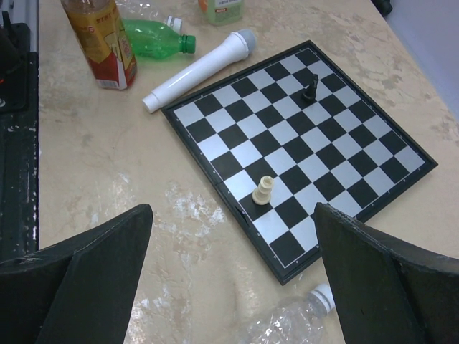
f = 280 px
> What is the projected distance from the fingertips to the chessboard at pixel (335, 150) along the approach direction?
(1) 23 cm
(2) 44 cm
(1)
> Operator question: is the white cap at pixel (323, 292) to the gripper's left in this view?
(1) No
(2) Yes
(1)
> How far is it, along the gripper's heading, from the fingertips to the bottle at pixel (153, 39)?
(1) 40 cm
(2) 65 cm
(1)
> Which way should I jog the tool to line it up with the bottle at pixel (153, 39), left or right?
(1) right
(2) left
(2)
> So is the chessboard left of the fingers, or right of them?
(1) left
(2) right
(2)
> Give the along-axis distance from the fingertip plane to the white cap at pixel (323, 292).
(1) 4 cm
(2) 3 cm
(2)
